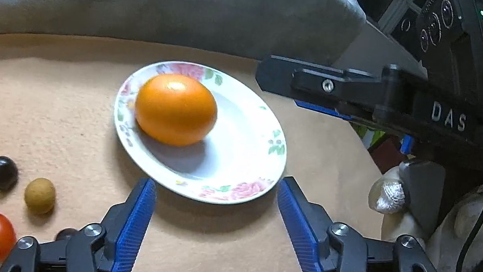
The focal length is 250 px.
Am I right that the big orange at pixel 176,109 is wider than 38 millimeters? yes
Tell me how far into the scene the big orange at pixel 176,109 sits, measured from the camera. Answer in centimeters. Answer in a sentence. The range from the camera to the big orange at pixel 176,109 is 19.3 centimeters.
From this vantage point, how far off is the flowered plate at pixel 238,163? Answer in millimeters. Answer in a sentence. From the viewpoint of this photo, the flowered plate at pixel 238,163 is 248 millimeters away.
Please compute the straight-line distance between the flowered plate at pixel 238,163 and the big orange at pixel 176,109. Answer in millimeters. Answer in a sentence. As the crow flies, the flowered plate at pixel 238,163 to the big orange at pixel 176,109 is 93 millimeters.
